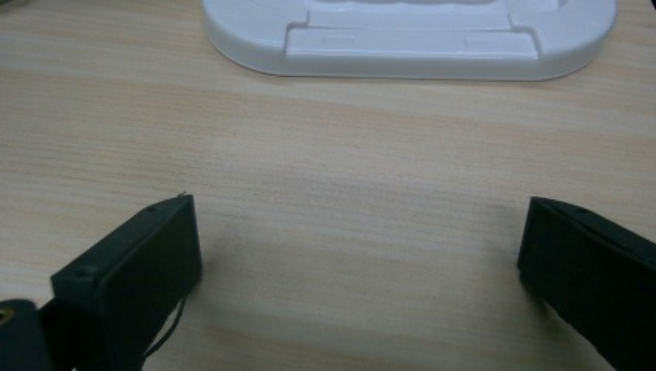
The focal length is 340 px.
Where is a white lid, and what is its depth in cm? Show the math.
Position in the image: (415, 39)
Edges: (212, 40), (601, 40)
Apparent size = 601 - 212 = 389 px
Actual size: about 14.7 cm
Depth = focal length * actual size / apparent size = 340 * 14.7 / 389 = 12.8 cm
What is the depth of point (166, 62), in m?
0.136
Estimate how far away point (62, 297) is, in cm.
4.9
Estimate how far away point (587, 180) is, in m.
0.111
